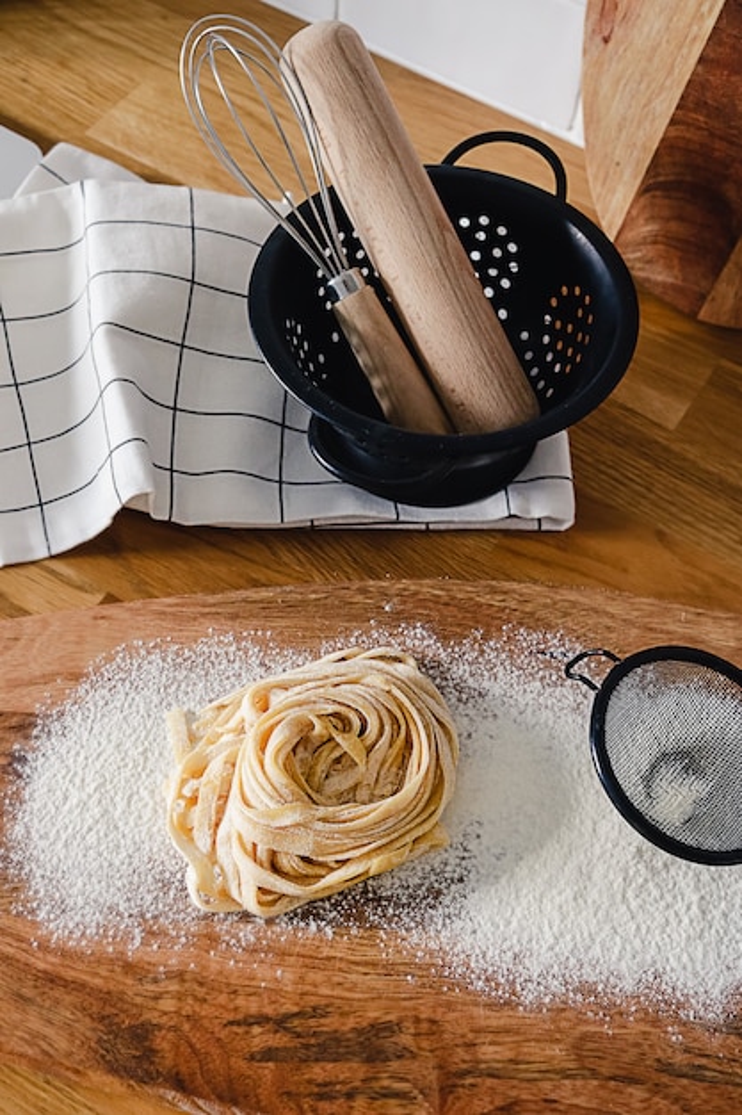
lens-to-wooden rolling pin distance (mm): 861
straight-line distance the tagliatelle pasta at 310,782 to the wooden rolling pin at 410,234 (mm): 251
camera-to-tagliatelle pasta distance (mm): 813
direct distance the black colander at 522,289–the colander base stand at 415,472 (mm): 118
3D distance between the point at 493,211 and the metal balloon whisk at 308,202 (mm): 96
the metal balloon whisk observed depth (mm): 892
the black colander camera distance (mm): 951
